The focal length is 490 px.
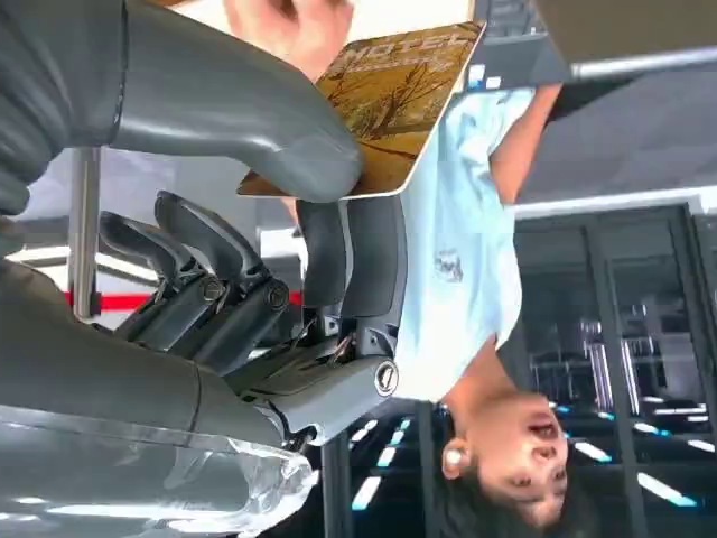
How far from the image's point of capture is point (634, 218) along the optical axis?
3.659m

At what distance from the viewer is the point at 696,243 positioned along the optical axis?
3469 mm

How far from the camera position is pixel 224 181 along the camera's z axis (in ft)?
3.875

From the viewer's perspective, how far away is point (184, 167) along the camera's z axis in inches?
46.69

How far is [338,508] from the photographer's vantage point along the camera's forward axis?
3211mm

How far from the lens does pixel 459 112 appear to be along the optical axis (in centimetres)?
73.1

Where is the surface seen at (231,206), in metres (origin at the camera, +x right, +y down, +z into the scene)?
(-0.307, -0.150, 1.166)

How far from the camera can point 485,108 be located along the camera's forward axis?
73.5 cm

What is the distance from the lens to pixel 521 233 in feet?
12.706

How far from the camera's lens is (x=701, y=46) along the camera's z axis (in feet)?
0.694
